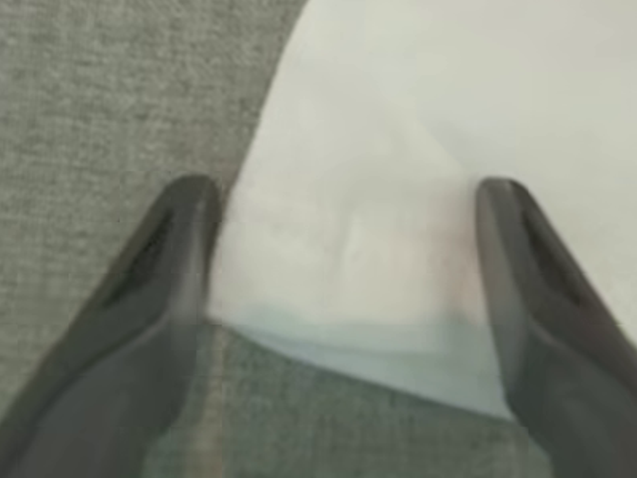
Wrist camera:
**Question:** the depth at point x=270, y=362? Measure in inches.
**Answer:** Approx. 3.8 in

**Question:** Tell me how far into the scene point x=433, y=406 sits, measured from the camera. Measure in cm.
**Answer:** Approx. 9.7 cm

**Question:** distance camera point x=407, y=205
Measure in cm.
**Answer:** Approx. 9.7 cm

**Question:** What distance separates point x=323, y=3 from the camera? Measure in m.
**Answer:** Approx. 0.101 m

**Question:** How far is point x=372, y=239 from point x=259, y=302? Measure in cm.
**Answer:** Approx. 1.6 cm

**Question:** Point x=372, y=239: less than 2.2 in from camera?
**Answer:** No

